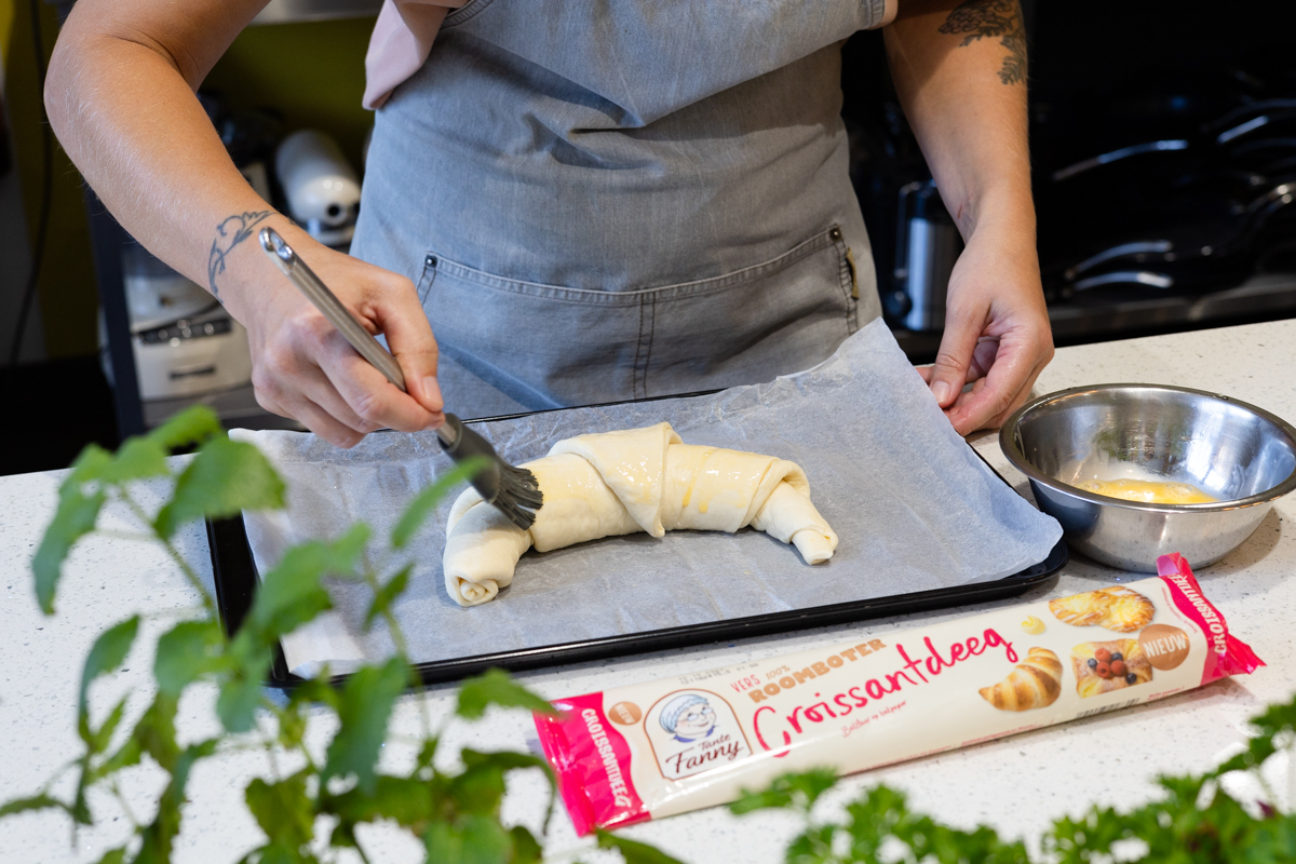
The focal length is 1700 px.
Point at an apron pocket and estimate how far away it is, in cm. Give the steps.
Location: (640, 326)
Opposite edges: (439, 342), (854, 315)
Span in pixels = sqrt((854 - 439)**2 + (342 - 315)**2) = 416 px
True span ~ 26.8 cm
Distance = focal length * true span / span in pixels = 1700 * 26.8 / 416 = 109.5 cm
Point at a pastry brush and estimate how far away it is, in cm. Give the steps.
Location: (453, 430)
Opposite edges: (260, 231), (532, 521)
Span in pixels = sqrt((532 - 260)**2 + (521 - 231)**2) = 398 px
True span ~ 20.1 cm
Distance = focal length * true span / span in pixels = 1700 * 20.1 / 398 = 85.9 cm
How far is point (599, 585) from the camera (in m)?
0.898
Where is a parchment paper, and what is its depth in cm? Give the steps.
Location: (680, 572)
Opposite edges: (259, 566), (1043, 514)
Span in pixels = sqrt((1043 - 259)**2 + (566 - 514)**2) = 786 px
True span ~ 43.5 cm
Distance = focal length * true span / span in pixels = 1700 * 43.5 / 786 = 94.1 cm
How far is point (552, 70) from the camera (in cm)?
99.2
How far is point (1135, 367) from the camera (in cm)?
110.9
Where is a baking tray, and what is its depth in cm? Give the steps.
Location: (655, 640)
Opposite edges: (220, 615), (1063, 563)
Span in pixels = sqrt((1063 - 220)**2 + (615 - 563)**2) = 845 px
True span ~ 42.1 cm
Distance = focal length * true span / span in pixels = 1700 * 42.1 / 845 = 84.7 cm
